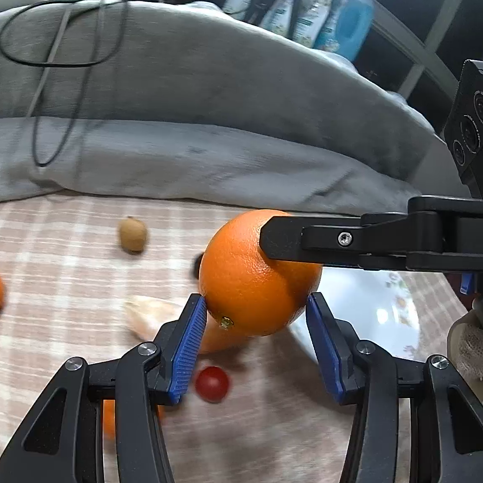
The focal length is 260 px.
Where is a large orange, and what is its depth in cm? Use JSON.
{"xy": [253, 295], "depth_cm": 10.9}
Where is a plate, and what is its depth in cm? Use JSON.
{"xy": [376, 301], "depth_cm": 26.2}
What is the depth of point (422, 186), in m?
0.500
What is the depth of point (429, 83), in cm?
111.9
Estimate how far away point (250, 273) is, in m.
0.112
